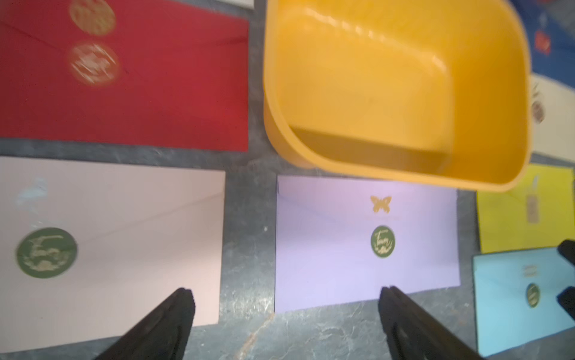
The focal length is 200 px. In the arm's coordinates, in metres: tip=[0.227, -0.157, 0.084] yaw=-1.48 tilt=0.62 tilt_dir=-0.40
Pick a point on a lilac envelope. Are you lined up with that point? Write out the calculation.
Lilac envelope: pixel (330, 268)
Going straight down, the gripper lands at: (256, 252)
Error right in the image ≈ 0.070 m
Error up in the image ≈ -0.018 m
Image right, in the arm's axes = (cos(yaw), sin(yaw)) = (cos(-1.48), sin(-1.48)) = (0.091, -0.996)
Image up, in the arm's axes = (-sin(yaw), cos(yaw)) = (0.996, 0.091)
Move = error right * image right + error up * image up = 0.070 * (0.091, -0.996) + (-0.018) * (0.996, 0.091) = (-0.012, -0.071) m
Target = tip + move = (0.227, -0.157) + (-0.012, -0.071) = (0.215, -0.228) m
Length of the move = sqrt((-0.012)^2 + (-0.071)^2) = 0.072 m
Lined up (within 0.02 m)? 0.072 >= 0.02, so no
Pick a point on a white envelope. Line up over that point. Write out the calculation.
White envelope: pixel (140, 216)
Going straight down, the gripper lands at: (256, 252)
Error right in the image ≈ -0.084 m
Error up in the image ≈ 0.031 m
Image right, in the arm's axes = (cos(yaw), sin(yaw)) = (cos(-1.48), sin(-1.48)) = (0.091, -0.996)
Image up, in the arm's axes = (-sin(yaw), cos(yaw)) = (0.996, 0.091)
Move = error right * image right + error up * image up = -0.084 * (0.091, -0.996) + 0.031 * (0.996, 0.091) = (0.023, 0.086) m
Target = tip + move = (0.227, -0.157) + (0.023, 0.086) = (0.250, -0.071) m
Length of the move = sqrt(0.023^2 + 0.086^2) = 0.089 m
Lined up already (within 0.02 m)? 0.089 >= 0.02, so no
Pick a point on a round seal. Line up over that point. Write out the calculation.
Round seal: pixel (382, 235)
Going straight down, the gripper lands at: (256, 252)
Error right in the image ≈ 0.129 m
Error up in the image ≈ 0.006 m
Image right, in the arm's axes = (cos(yaw), sin(yaw)) = (cos(-1.48), sin(-1.48)) = (0.091, -0.996)
Image up, in the arm's axes = (-sin(yaw), cos(yaw)) = (0.996, 0.091)
Move = error right * image right + error up * image up = 0.129 * (0.091, -0.996) + 0.006 * (0.996, 0.091) = (0.018, -0.128) m
Target = tip + move = (0.227, -0.157) + (0.018, -0.128) = (0.245, -0.285) m
Length of the move = sqrt(0.018^2 + (-0.128)^2) = 0.129 m
Lined up already (within 0.02 m)? 0.129 >= 0.02, so no
